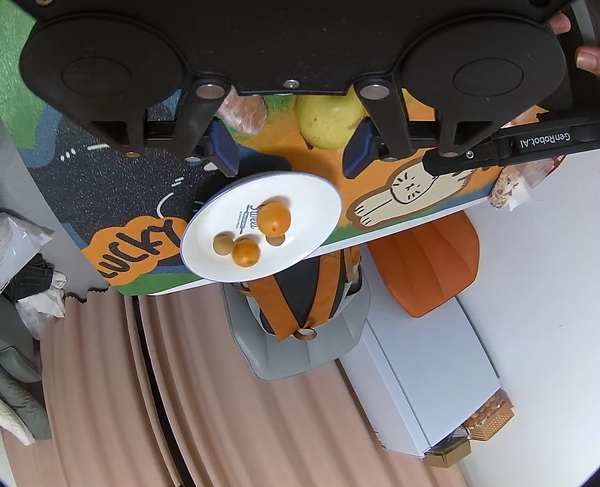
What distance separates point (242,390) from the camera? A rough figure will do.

about 50 inches

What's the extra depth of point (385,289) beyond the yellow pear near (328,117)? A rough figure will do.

about 36 inches

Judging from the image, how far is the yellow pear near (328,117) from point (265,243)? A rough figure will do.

about 9 inches

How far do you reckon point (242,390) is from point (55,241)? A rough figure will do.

about 48 inches

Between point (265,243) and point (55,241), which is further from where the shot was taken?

point (55,241)

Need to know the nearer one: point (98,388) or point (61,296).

point (98,388)

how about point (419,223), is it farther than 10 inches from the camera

yep

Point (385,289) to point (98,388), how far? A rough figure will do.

about 62 inches

